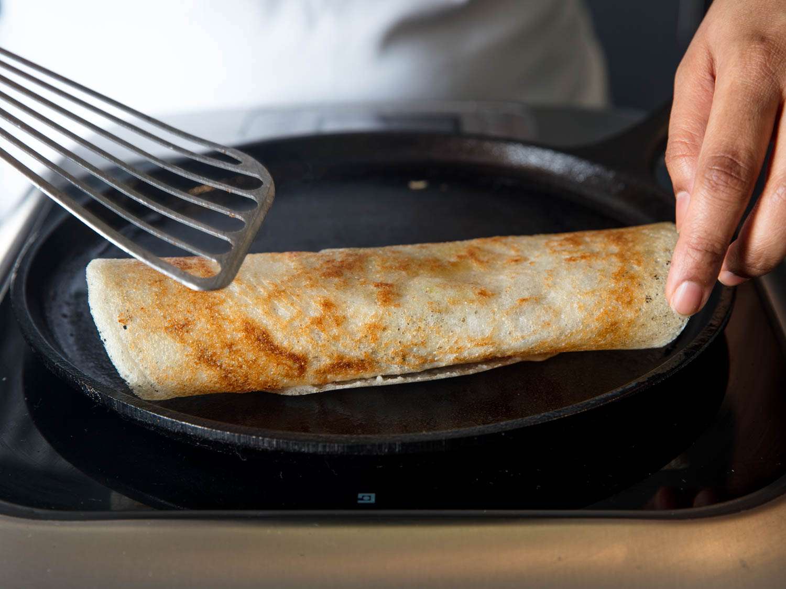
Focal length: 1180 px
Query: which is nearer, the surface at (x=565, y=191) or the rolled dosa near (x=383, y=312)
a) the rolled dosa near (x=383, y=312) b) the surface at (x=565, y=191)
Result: a)
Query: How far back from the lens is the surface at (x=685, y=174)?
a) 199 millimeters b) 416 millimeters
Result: b)
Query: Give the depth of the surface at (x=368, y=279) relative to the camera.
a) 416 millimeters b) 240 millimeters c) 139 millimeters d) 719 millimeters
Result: a)
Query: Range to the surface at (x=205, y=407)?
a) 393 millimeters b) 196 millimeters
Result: a)
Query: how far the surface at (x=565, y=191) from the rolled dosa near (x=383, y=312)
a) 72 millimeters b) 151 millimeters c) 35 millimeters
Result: b)
